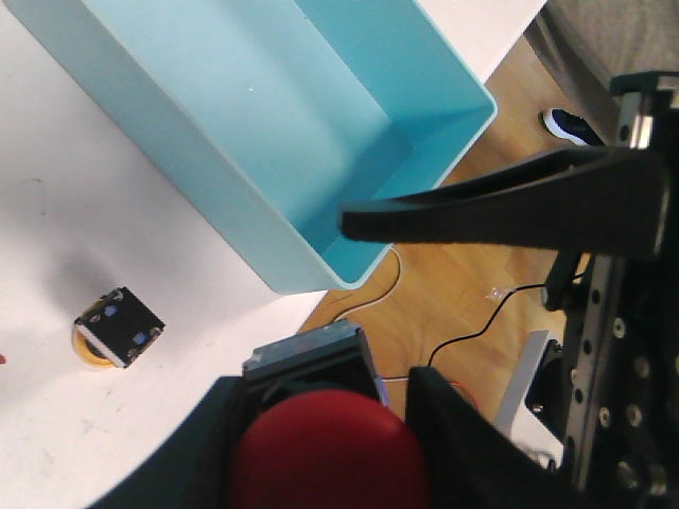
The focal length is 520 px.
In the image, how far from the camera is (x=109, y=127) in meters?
0.378

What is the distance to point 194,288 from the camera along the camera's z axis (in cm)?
38.6

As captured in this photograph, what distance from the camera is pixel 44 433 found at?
12.73 inches

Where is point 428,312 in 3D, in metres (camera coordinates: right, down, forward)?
(0.263, 0.244, 1.557)

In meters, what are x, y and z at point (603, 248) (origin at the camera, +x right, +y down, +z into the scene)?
(0.072, 0.005, 0.144)

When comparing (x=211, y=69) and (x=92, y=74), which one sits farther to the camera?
(x=211, y=69)

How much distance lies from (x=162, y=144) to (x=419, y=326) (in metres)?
1.280

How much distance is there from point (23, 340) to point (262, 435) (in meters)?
0.299

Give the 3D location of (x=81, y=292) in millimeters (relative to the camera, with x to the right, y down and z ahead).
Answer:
(-172, 41, 348)

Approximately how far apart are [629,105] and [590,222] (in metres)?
0.038

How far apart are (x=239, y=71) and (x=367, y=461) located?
1.281 feet

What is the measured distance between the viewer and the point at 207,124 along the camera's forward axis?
1.336 feet

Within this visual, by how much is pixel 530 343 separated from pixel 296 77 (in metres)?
0.321

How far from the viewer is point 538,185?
14.7 cm

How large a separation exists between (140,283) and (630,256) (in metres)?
0.316

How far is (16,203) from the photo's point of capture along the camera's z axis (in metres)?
0.339

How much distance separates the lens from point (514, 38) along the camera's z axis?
639 millimetres

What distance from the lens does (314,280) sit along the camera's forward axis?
34.4cm

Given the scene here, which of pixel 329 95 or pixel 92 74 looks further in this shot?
pixel 329 95

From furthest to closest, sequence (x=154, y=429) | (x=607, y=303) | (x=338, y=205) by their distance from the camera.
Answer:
(x=338, y=205) → (x=154, y=429) → (x=607, y=303)

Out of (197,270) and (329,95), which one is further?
(329,95)

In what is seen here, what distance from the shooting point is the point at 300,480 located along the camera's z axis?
88 mm

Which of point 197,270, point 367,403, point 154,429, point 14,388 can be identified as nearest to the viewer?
point 367,403
